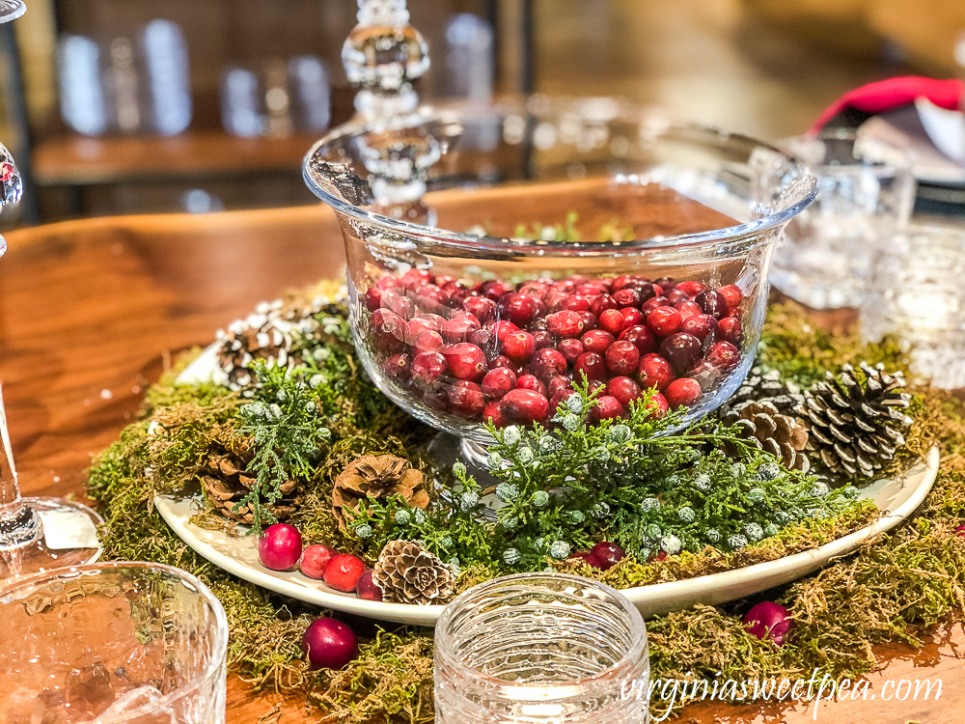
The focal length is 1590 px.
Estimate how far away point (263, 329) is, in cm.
78.4
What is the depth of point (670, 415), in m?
0.664
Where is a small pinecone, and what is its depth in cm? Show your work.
Position in the image: (856, 420)
Opposite edges: (826, 466), (887, 374)
Size in the image = sqrt((887 - 826)^2 + (466 - 374)^2) = 110 px
Real size ≈ 5.0 cm
Depth = focal length * real size / size in the image = 1590 * 5.0 / 110 = 72.3 cm
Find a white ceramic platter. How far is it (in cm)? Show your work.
Position in the image: (641, 598)
Opposite edges: (206, 558), (930, 488)
Size in the image = sqrt((930 - 206)^2 + (558 - 488)^2) = 727 px
Real size ≈ 29.7 cm
Depth = focal length * real size / size in the image = 1590 * 29.7 / 727 = 65.0 cm
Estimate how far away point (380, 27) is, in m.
0.934
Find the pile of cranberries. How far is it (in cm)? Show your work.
Position in the image: (552, 342)
Opposite edges: (372, 342), (740, 342)
Size in the image = 740 - 372 = 368 px
Real size ≈ 15.5 cm
Depth = focal length * real size / size in the image = 1590 * 15.5 / 368 = 67.0 cm
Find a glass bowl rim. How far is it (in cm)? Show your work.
Position in the image: (553, 247)
Opposite edges: (302, 174), (812, 201)
Size in the image = sqrt((812 - 302)^2 + (201 - 174)^2) = 511 px
Real size ≈ 20.6 cm
Depth = focal length * real size / size in the image = 1590 * 20.6 / 511 = 64.1 cm
